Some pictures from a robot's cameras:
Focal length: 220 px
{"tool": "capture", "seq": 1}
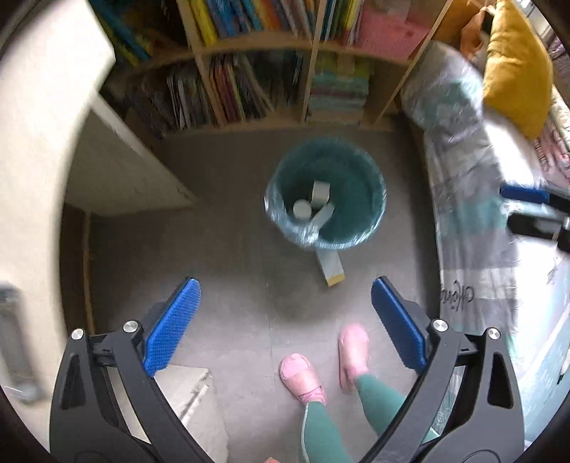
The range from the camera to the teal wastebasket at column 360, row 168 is 46.8 centimetres.
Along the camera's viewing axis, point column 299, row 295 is 62.9 centimetres out.
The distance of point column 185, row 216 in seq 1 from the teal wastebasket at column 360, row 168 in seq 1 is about 53.4 centimetres.
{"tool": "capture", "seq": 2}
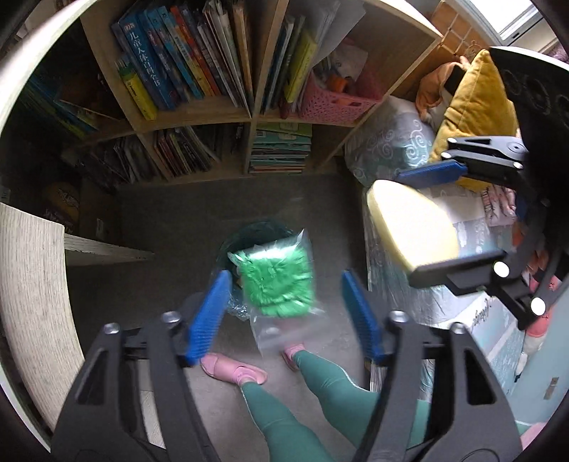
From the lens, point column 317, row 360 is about 53.6 centimetres away.
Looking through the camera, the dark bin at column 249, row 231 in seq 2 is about 53.4 centimetres away.
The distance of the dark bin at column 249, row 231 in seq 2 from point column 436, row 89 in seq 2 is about 66.8 centimetres.
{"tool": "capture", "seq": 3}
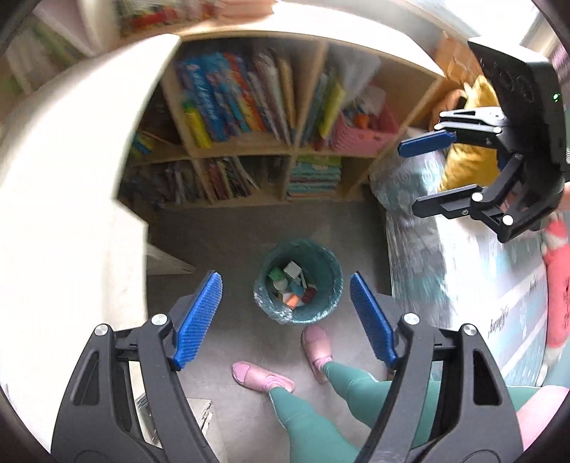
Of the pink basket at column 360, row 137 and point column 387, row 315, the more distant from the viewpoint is the pink basket at column 360, row 137.
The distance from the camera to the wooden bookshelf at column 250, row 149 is 57.6 centimetres.
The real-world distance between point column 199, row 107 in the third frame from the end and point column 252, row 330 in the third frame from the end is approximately 71.6 centimetres.
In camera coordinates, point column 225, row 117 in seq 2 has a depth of 44.8 centimetres.
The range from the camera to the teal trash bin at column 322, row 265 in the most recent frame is 67.2 centimetres.
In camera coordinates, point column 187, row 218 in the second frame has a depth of 73.1 centimetres.
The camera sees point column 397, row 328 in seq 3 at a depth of 6.9 centimetres.
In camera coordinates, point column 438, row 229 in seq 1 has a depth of 55.4 centimetres.
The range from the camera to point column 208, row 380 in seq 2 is 62.4 centimetres.
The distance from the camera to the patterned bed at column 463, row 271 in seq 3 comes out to 47.8 centimetres.
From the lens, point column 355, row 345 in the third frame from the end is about 55.3 centimetres away.
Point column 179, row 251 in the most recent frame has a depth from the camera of 80.3 centimetres.
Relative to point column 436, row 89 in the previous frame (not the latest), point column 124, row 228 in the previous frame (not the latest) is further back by 23.2 centimetres.
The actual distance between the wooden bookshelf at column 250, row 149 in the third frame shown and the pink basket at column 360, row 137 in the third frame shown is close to 30.2 centimetres.
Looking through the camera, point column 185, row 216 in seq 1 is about 65.2 centimetres away.
